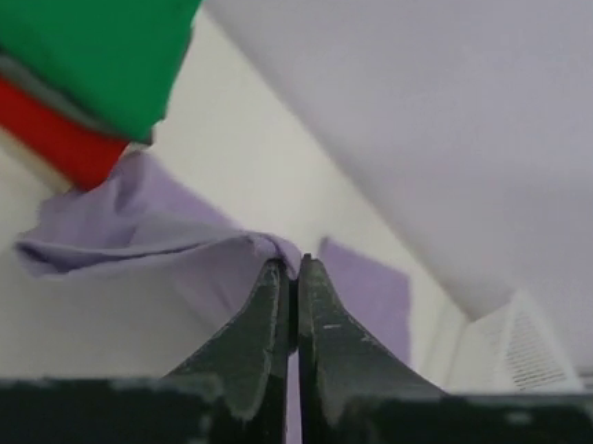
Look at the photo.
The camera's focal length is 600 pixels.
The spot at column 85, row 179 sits 48.5 cm from the camera.
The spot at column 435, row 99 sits 68.9 cm from the camera.
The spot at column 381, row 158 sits 78.0 cm from the camera.
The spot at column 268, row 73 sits 73.2 cm from the camera.
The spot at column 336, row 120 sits 75.5 cm from the camera.
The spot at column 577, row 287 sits 86.0 cm from the camera.
